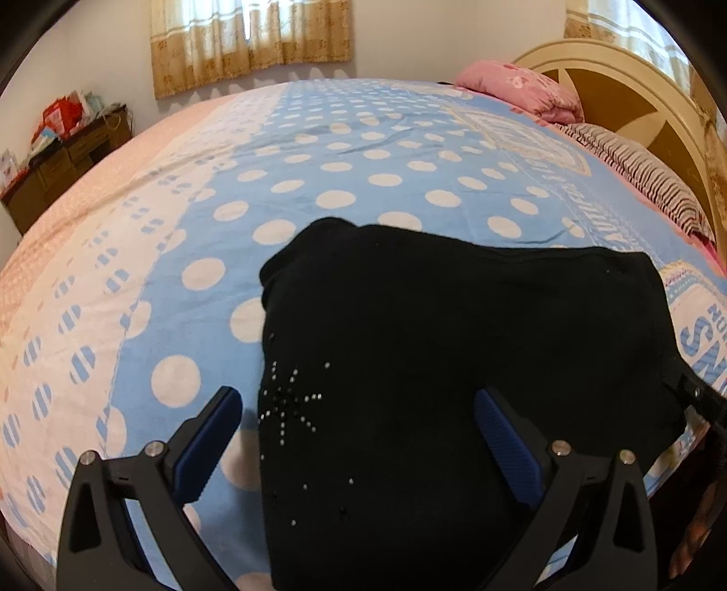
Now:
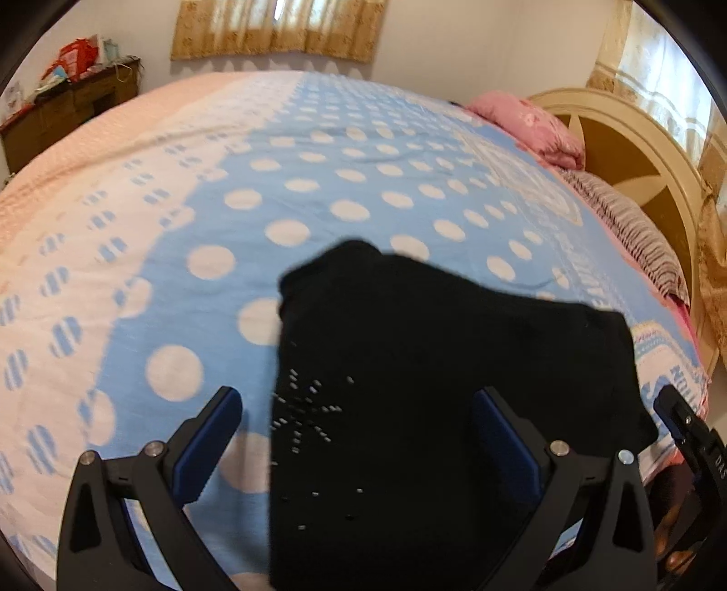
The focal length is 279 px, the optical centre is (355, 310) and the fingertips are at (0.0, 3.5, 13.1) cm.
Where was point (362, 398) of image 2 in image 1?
[347, 380]
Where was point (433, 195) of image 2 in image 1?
[423, 169]
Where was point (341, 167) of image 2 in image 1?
[326, 161]
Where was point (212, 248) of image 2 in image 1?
[204, 261]
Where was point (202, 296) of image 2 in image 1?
[196, 306]
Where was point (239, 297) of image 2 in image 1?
[230, 301]
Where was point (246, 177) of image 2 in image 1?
[233, 190]
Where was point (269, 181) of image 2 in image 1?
[255, 189]
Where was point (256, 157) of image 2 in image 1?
[242, 170]
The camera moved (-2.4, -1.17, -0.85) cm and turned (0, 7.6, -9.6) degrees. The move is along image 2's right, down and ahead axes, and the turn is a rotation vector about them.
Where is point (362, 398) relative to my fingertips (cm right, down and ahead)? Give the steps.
In image 1: (347, 380)
Lens distortion: small
Without the rotation = (347, 380) rotated by (0, -7.6, 9.6) degrees = (298, 376)
Shift in x = 298 − 362 = -64 px
Pixels from centre = 298 − 355 = -57 px
Depth = (focal length × move right − pixels from centre × move ahead) / shift = (279 × (-2.4) − (-57) × (-0.85)) / (-64) = (-669.6 − 48.45) / (-64) = -718.05 / (-64) = 11.2 cm
Right of the camera = (x − centre x) × depth / focal length = (362 − 355) × 11.2 / 279 = 0.3 cm
Down from the camera = (y − centre y) × depth / focal length = (398 − 310) × 11.2 / 279 = 3.5 cm
From the fingertips = (right, down, depth) − fingertips = (0.3, 3.5, 11.2) − (0.0, 3.5, 13.1) = (0.3, 0.0, -1.9) cm
Is that point where the fingertips would close? yes
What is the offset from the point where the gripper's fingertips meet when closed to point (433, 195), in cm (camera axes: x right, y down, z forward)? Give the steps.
In image 1: (423, 169)
Lens distortion: too large to triangulate
Estimated depth ≈ 27.1 cm
Right of the camera ≈ 8.3 cm
Down from the camera ≈ -12.3 cm
From the fingertips = (right, down, depth) − fingertips = (8.3, -12.3, 27.1) − (0.0, 3.5, 13.1) = (8.3, -15.8, 14.0) cm
Is that point where the fingertips would close? no
